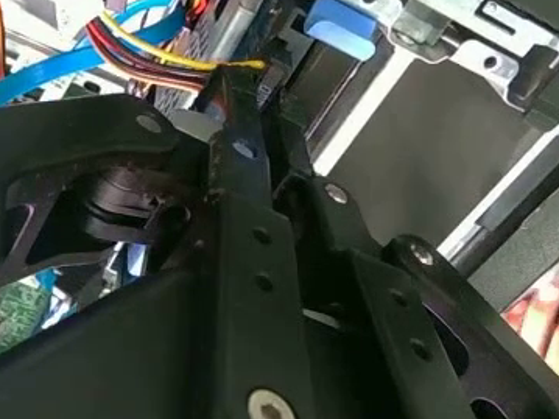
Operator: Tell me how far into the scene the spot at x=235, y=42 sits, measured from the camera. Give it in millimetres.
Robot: 153 millimetres
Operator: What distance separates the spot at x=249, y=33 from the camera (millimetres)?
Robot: 152 millimetres
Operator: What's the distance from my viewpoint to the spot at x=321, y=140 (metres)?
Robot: 0.168 metres
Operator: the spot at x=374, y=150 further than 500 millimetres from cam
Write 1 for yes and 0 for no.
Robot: 0
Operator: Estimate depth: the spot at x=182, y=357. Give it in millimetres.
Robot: 75 millimetres
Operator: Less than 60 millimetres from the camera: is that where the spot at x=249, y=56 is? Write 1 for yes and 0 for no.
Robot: 0
